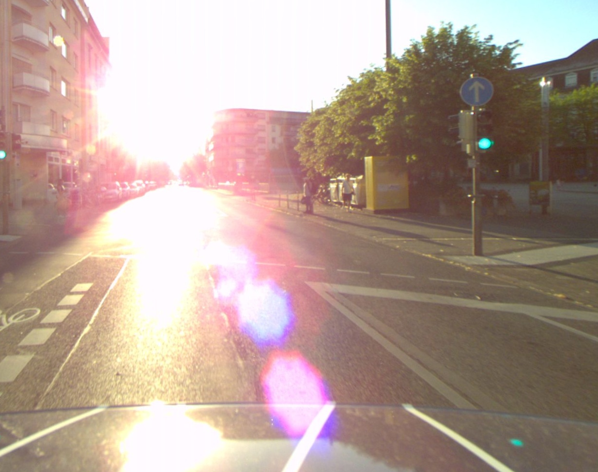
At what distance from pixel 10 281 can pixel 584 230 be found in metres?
15.8

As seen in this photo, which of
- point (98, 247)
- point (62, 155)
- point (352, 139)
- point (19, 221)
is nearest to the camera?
point (98, 247)

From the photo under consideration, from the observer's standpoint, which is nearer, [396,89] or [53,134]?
[396,89]

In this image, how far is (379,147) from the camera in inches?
817

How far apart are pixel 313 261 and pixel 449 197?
1090cm

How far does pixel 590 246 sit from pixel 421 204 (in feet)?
25.4

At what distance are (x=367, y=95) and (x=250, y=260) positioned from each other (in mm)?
14819

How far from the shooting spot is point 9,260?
866cm

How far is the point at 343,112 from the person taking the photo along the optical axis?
23820 millimetres

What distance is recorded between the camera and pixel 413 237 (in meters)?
14.3

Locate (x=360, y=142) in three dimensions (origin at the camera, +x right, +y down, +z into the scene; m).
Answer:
(2.69, -4.59, 22.63)

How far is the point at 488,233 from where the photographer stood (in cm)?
1509

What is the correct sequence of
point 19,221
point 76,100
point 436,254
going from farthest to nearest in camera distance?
point 76,100 > point 19,221 > point 436,254

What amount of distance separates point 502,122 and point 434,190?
3471mm

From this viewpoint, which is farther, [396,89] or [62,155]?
[62,155]

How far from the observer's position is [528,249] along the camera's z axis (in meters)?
12.2

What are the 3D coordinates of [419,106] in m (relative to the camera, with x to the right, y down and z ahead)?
(4.35, -5.08, 18.40)

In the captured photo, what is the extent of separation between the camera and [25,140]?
73.7 ft

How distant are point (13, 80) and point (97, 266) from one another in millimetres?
23144

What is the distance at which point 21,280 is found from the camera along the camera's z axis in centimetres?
684

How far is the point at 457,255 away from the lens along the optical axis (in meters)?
11.5

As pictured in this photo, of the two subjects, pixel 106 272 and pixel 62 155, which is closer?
pixel 106 272

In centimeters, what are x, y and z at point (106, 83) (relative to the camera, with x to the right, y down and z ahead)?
(-2083, -1647, 4300)
